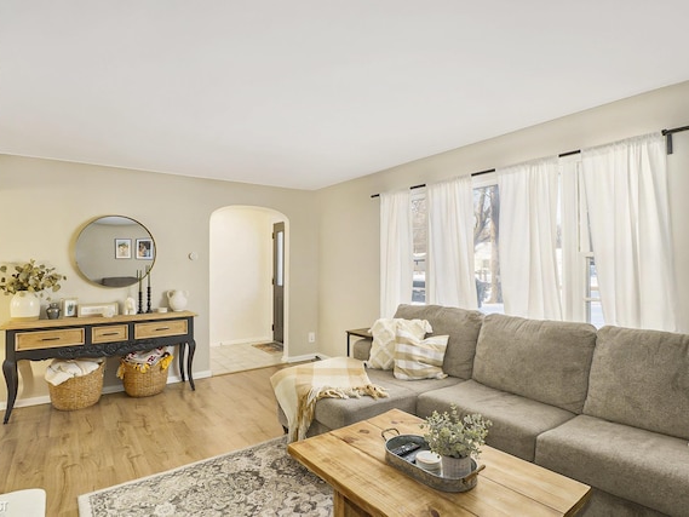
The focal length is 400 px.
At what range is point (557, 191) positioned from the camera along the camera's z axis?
298 centimetres

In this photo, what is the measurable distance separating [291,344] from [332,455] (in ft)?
12.2

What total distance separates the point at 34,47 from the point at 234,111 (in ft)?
3.63

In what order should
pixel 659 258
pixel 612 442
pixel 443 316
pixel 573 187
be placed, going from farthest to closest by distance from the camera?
pixel 443 316 → pixel 573 187 → pixel 659 258 → pixel 612 442

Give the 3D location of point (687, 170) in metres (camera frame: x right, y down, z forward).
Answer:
(2.07, -0.53, 2.38)

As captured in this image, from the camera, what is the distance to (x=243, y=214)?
272 inches

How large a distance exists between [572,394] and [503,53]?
205 centimetres

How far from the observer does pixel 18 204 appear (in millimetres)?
3867

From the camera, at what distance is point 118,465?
2.72 m

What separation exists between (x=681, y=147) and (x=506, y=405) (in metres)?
1.91

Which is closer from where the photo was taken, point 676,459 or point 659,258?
point 676,459

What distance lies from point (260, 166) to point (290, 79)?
2084 millimetres

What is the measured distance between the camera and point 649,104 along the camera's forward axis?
8.33 ft

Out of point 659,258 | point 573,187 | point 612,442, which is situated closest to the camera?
point 612,442

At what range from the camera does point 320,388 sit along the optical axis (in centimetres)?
278

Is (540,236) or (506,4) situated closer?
(506,4)

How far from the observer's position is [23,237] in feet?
12.7

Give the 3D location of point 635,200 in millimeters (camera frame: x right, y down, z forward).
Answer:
(1876, -375, 2554)

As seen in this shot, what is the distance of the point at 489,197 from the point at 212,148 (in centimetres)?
253

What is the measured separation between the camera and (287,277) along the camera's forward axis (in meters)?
5.55

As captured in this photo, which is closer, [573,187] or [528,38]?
[528,38]

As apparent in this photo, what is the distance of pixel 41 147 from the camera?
11.8 ft

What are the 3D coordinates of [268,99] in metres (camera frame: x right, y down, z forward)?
(-0.49, -1.02, 2.59)
